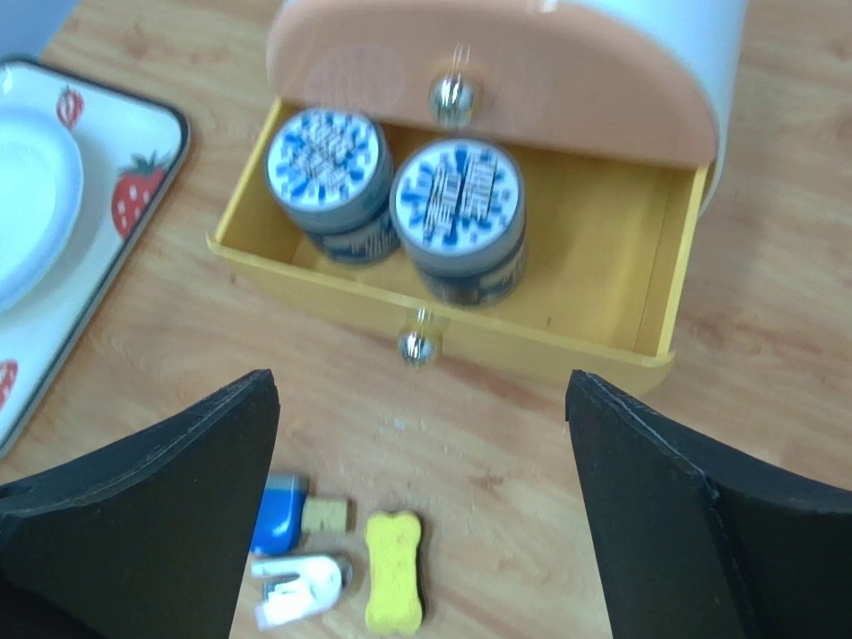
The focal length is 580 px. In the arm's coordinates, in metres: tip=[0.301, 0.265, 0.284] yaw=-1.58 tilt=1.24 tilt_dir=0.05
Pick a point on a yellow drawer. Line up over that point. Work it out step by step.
Yellow drawer: pixel (587, 315)
Going straight down, the gripper lands at: (491, 476)
Error right in the picture ≈ 0.062 m
Error up in the picture ≈ 0.076 m
Picture right, in the arm's axes = (cos(yaw), sin(yaw)) = (cos(-1.58), sin(-1.58)) = (-0.009, -1.000)
Picture up, in the arm's axes = (-sin(yaw), cos(yaw)) = (1.000, -0.009)
Move = error right × picture right + error up × picture up = 0.062 × (-0.009, -1.000) + 0.076 × (1.000, -0.009) = (0.075, -0.063) m
Target = tip + move = (0.301, 0.265) + (0.075, -0.063) = (0.376, 0.202) m
Length of the move = √(0.075² + (-0.063)²) = 0.098 m
Lined up already (within 0.02 m)? 0.098 ≥ 0.02, so no
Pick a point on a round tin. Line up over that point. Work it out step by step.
Round tin: pixel (460, 186)
Going straight down, the gripper lands at: (491, 476)
Error right in the picture ≈ 0.002 m
Error up in the picture ≈ 0.117 m
Picture right, in the arm's axes = (cos(yaw), sin(yaw)) = (cos(-1.58), sin(-1.58)) = (-0.009, -1.000)
Picture up, in the arm's axes = (-sin(yaw), cos(yaw)) = (1.000, -0.009)
Move = error right × picture right + error up × picture up = 0.002 × (-0.009, -1.000) + 0.117 × (1.000, -0.009) = (0.117, -0.003) m
Target = tip + move = (0.301, 0.265) + (0.117, -0.003) = (0.418, 0.262) m
Length of the move = √(0.117² + (-0.003)²) = 0.117 m
Lined up already (within 0.02 m)? 0.117 ≥ 0.02, so no
